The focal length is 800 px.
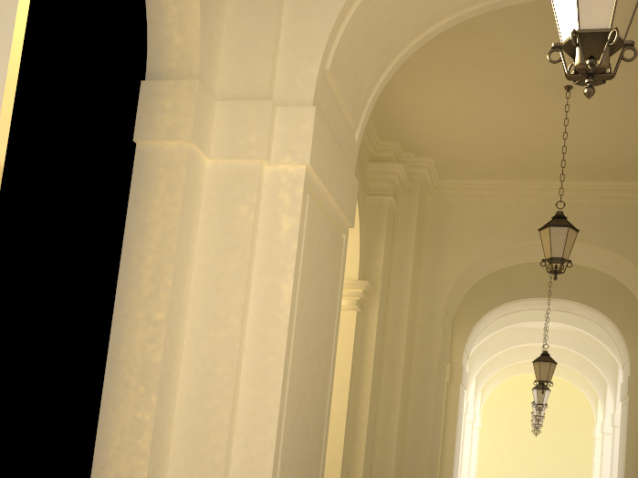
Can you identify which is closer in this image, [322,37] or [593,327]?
[322,37]

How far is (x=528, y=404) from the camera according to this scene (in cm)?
3831

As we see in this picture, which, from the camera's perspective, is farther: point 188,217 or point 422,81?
point 422,81

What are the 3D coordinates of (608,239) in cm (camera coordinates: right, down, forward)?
(483, 1, 1342)

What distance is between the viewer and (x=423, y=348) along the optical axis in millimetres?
13629

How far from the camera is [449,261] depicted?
1400 centimetres

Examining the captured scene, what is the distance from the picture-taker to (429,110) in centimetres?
1172

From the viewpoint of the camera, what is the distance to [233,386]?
17.3 feet

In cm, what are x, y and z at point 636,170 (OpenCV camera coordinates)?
(504, -108, 1292)

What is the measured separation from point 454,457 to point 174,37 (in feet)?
44.9

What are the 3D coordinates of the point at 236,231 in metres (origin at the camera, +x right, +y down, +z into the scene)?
(-0.57, -0.05, 5.60)

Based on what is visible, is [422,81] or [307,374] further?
[422,81]

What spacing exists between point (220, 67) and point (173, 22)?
1.48ft

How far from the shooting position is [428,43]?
9991mm

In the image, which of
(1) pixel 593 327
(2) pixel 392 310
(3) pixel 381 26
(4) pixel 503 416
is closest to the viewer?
(3) pixel 381 26

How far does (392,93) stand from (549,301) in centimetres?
866

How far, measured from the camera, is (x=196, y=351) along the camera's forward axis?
5.43 m

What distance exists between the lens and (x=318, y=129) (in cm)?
586

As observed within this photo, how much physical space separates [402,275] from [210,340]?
26.1 ft

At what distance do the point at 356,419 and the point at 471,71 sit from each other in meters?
5.16

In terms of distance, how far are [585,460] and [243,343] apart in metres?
35.5

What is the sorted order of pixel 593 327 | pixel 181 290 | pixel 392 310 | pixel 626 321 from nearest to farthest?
pixel 181 290 → pixel 392 310 → pixel 626 321 → pixel 593 327

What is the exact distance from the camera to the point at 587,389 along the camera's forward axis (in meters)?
32.7
